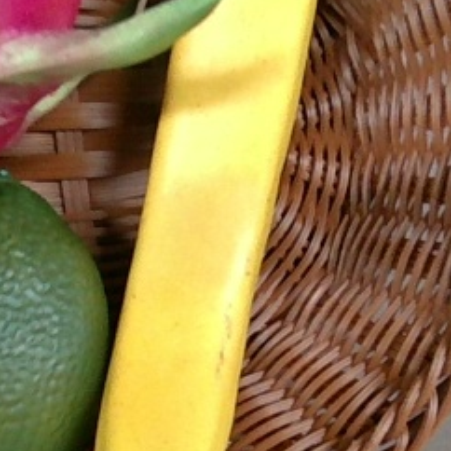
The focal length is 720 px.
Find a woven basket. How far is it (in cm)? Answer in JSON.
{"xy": [416, 181], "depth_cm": 21.3}
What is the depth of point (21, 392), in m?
0.169
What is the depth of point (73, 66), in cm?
13.0
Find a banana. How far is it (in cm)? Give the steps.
Pixel: (233, 86)
Edges: (139, 229), (262, 253)
Size in pixels = √((262 − 139)² + (253 − 229)²) = 125 px
Actual size ≈ 2.9 cm
Distance from the camera = focal length × actual size ÷ size in pixels = 720 × 2.9 ÷ 125 = 16.7 cm
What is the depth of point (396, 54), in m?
0.212
